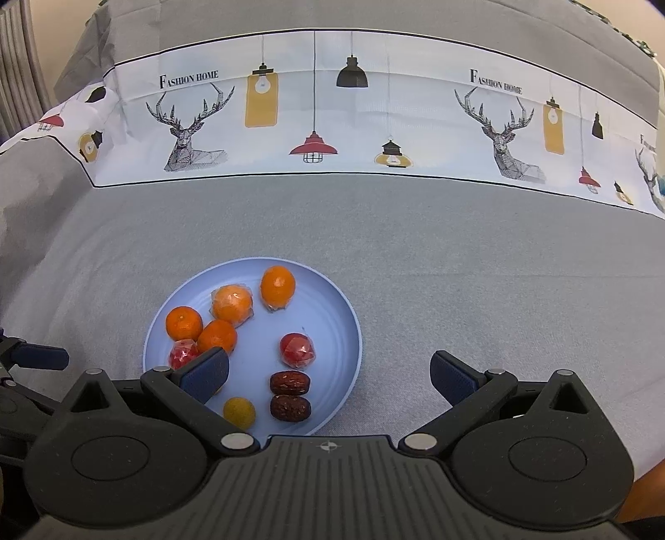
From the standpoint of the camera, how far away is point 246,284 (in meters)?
0.32

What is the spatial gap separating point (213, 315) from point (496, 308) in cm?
29.4

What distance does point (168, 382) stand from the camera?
0.08 meters

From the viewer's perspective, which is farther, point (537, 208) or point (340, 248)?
point (537, 208)

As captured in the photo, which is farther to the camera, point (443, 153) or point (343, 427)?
point (443, 153)

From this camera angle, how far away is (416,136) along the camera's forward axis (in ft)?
1.68

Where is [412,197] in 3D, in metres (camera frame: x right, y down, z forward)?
(0.119, -0.119, 0.435)

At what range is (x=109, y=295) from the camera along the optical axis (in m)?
0.31

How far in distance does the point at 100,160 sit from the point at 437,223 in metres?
0.63

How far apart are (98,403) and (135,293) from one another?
294mm

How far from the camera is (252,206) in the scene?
42.0 cm

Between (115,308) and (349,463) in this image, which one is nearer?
(349,463)

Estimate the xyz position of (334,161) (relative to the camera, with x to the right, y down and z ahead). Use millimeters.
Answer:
(6, -196, 494)

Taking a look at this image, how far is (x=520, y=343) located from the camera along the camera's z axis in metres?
0.28

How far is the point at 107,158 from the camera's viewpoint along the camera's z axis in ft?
1.58

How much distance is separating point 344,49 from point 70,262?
1.923 ft

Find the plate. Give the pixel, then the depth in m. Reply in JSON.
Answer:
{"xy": [338, 308], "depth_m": 0.289}

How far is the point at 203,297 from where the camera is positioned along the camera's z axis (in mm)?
307
